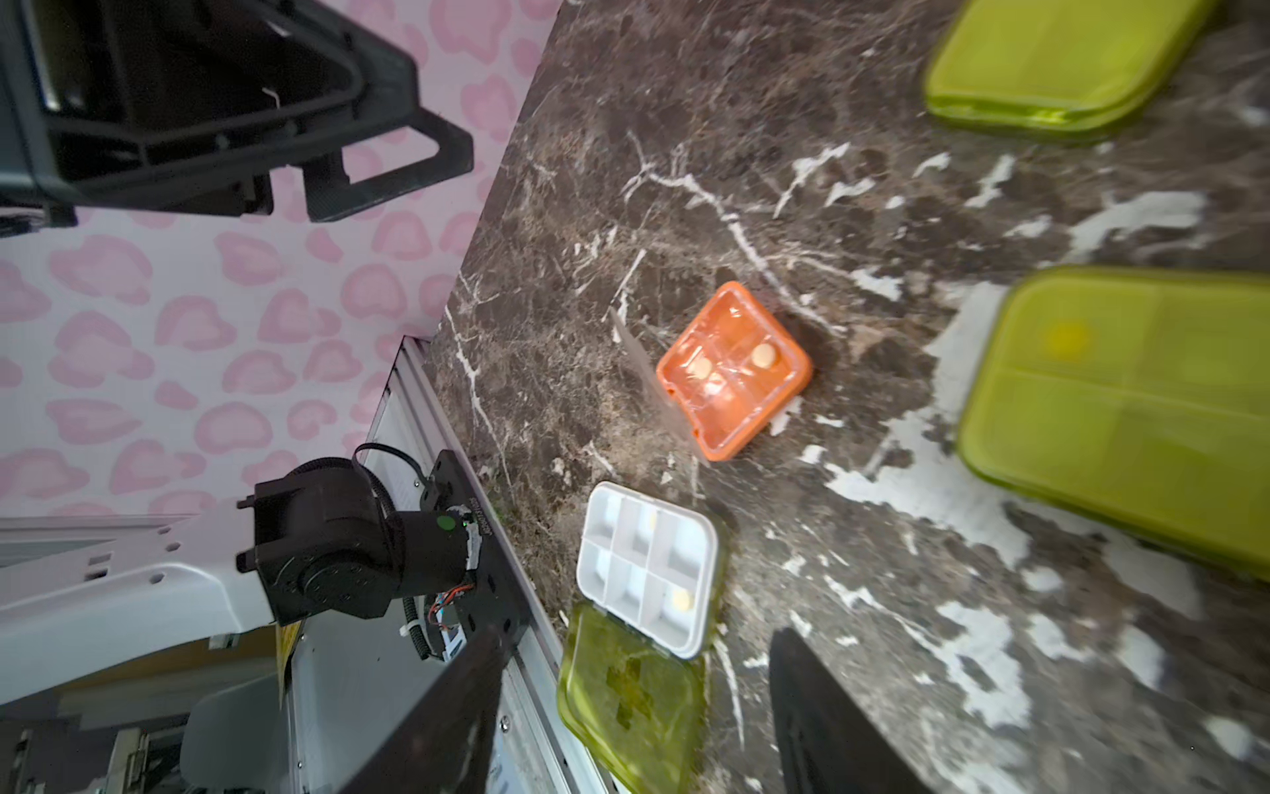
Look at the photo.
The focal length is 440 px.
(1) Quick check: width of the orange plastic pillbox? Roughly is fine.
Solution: ~63 millimeters.
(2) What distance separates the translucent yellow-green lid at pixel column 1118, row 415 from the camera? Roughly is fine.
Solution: ~127 millimeters.
